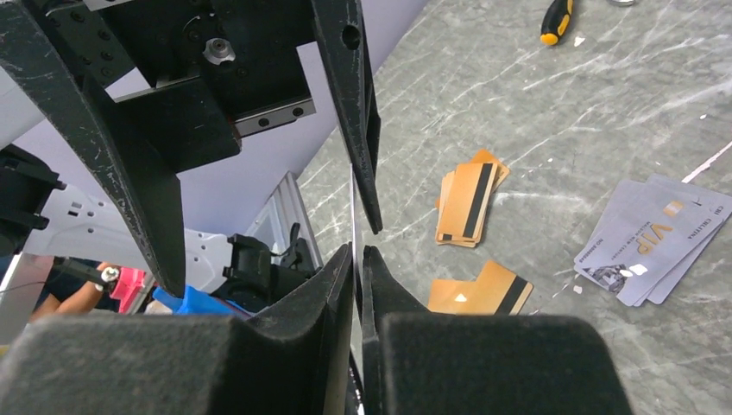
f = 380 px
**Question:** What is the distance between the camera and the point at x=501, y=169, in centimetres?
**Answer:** I'd say 40 centimetres.

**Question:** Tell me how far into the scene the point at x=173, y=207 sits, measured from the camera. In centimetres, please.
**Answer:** It's roughly 18 centimetres from the lens.

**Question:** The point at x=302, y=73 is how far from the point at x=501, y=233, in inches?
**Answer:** About 10 inches, straight-line.

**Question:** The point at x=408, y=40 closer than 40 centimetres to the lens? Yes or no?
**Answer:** No.

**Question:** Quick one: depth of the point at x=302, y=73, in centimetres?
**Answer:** About 19 centimetres from the camera.

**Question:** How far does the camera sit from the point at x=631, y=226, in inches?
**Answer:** I'd say 11 inches.

